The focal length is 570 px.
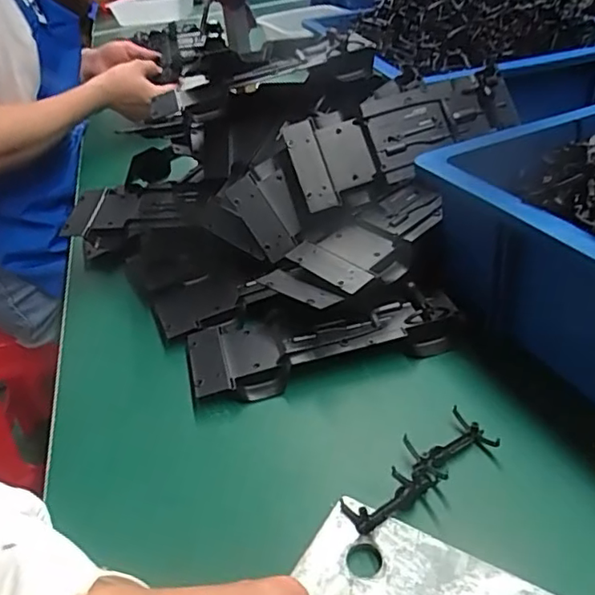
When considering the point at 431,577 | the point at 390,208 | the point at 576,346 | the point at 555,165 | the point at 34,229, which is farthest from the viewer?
the point at 34,229

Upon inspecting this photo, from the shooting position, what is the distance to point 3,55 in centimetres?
74.2

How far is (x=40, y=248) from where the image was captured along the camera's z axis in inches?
33.43

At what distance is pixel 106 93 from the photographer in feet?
2.728

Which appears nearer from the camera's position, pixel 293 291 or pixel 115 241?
pixel 293 291

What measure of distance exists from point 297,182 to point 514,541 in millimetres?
296

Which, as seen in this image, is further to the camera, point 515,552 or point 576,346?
point 576,346

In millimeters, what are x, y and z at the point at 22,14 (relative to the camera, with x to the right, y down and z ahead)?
(-378, -388, 784)

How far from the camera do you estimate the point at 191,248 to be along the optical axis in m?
0.523

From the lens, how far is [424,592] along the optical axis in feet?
0.878

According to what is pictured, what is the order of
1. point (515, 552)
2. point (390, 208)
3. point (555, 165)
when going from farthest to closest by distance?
point (390, 208)
point (555, 165)
point (515, 552)

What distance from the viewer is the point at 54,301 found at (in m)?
0.885

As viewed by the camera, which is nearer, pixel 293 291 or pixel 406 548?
pixel 406 548

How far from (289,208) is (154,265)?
0.142m

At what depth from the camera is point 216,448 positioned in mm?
366

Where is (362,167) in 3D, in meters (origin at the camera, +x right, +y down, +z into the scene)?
(0.052, -0.105, 0.462)

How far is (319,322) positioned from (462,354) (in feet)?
0.347

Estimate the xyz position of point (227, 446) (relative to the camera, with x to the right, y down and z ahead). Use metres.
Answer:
(-0.045, 0.096, 0.367)

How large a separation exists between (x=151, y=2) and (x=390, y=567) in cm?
209.2

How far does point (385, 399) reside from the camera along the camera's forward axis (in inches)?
15.06

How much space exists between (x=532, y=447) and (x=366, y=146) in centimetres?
25.9

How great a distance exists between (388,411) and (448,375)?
0.055 metres

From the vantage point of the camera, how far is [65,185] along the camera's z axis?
33.58 inches
